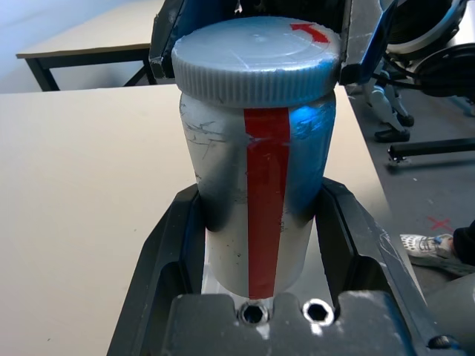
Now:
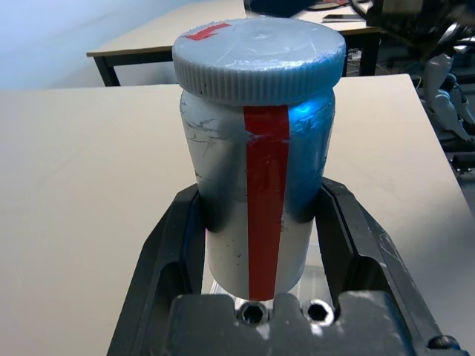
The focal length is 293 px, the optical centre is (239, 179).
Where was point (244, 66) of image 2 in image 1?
moved
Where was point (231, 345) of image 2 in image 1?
on the gripper
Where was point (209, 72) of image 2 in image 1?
moved
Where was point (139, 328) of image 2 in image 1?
on the gripper
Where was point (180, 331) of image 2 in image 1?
on the gripper
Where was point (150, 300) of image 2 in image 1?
on the gripper
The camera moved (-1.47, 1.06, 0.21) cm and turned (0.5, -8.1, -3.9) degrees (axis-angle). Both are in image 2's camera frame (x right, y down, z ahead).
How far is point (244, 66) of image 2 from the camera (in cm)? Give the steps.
Match in image 1: it moved, so can't triangulate
Depth by eye ≈ 7.7 cm
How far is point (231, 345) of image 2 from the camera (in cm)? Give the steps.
Match in image 1: it moves with the camera, so can't triangulate
Depth by eye ≈ 5.7 cm
